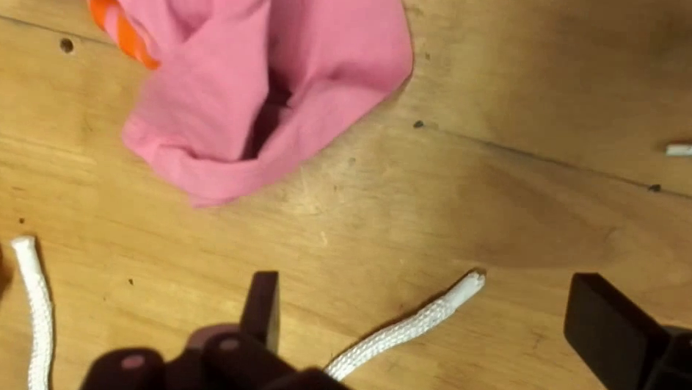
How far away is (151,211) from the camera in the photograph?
37.5cm

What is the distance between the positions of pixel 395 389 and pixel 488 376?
0.07m

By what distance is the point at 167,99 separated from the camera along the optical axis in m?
0.28

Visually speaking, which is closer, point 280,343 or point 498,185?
point 498,185

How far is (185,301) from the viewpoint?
38.8cm

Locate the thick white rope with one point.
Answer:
(398, 333)

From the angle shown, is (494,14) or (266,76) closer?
(266,76)

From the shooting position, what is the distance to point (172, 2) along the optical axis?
0.28 metres

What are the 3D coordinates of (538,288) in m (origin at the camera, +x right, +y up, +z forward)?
(0.124, -0.061, 0.351)

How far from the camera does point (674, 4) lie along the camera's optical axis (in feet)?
1.00

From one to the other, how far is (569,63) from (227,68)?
195 mm

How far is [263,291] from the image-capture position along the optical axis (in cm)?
14.0

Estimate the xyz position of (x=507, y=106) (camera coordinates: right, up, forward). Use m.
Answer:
(0.096, 0.052, 0.329)

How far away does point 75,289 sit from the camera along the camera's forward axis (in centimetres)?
39.8

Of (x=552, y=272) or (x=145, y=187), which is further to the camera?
(x=145, y=187)

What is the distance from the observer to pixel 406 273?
1.183 ft

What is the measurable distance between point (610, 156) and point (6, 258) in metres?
0.43

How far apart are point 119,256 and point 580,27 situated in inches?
13.25
